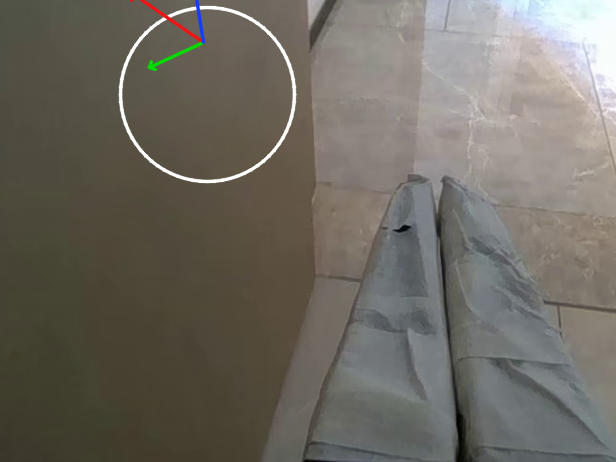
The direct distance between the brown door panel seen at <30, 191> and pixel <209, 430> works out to 0.37 m.
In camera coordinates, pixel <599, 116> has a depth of 1.44 m.
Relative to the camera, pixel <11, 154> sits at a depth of 0.30 m.
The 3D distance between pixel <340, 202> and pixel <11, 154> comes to 0.95 m.
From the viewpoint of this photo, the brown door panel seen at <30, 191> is 0.31 m away.
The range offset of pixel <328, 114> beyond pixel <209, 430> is 0.87 m.
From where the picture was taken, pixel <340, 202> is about 1.22 m away.
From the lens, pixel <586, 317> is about 0.97 m away.
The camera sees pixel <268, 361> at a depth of 0.82 m.
